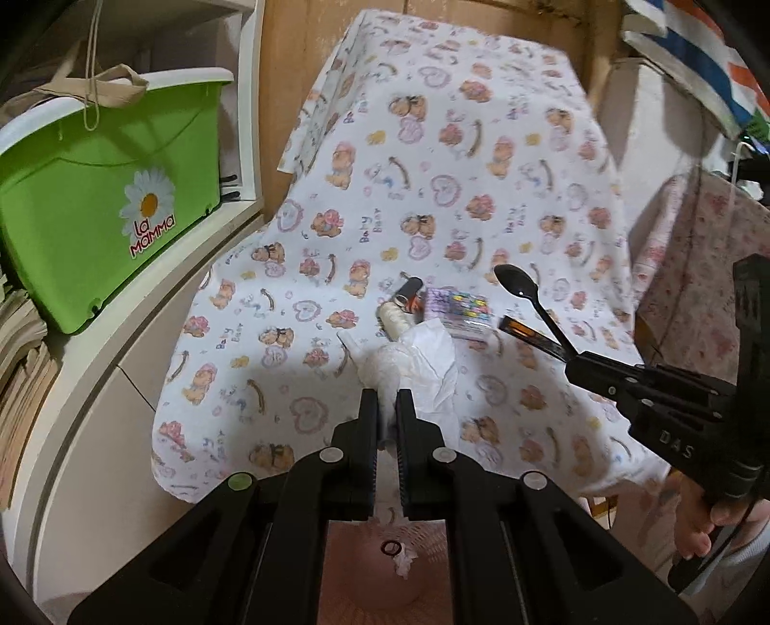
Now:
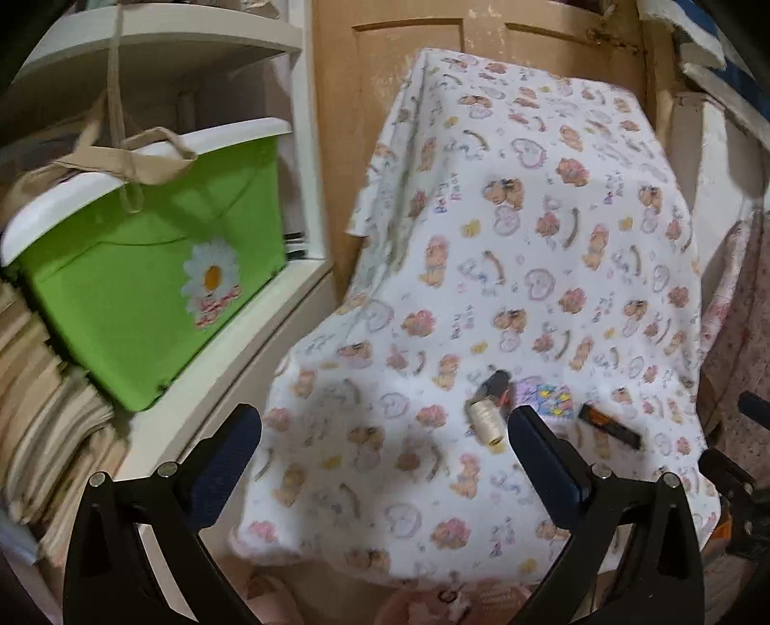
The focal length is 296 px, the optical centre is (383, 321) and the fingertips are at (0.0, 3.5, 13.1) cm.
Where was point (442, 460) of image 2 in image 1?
[350, 357]
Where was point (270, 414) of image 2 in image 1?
[188, 322]
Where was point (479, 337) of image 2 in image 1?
[389, 242]
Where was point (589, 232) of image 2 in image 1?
[493, 143]
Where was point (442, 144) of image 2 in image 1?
[359, 76]
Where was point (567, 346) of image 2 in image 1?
[480, 255]
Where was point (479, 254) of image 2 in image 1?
[384, 159]
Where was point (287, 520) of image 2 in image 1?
[194, 418]
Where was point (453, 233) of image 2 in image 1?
[359, 141]
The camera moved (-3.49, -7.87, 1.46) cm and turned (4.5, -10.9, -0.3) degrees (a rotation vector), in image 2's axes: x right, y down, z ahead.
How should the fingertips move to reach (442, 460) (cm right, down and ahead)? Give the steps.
Match in image 1: (350, 357)
Lens distortion: too large to triangulate
Estimated depth ≈ 25.9 cm
Right of the camera ≈ 5.7 cm
Down from the camera ≈ 13.5 cm
From the fingertips = (right, down, depth) − fingertips = (5.7, 13.5, 25.9) − (0.0, 3.5, 13.1) = (5.7, 10.0, 12.8) cm
If I closed now, would that point be between the fingertips? no
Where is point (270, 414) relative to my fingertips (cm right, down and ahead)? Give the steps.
Match in image 1: (188, 322)
Lens distortion: too large to triangulate
Estimated depth ≈ 29.6 cm
Right of the camera ≈ -12.4 cm
Down from the camera ≈ 10.2 cm
From the fingertips = (right, down, depth) − fingertips = (-12.4, 10.2, 29.6) − (0.0, 3.5, 13.1) = (-12.4, 6.7, 16.5) cm
If I closed now, would that point be between the fingertips? no
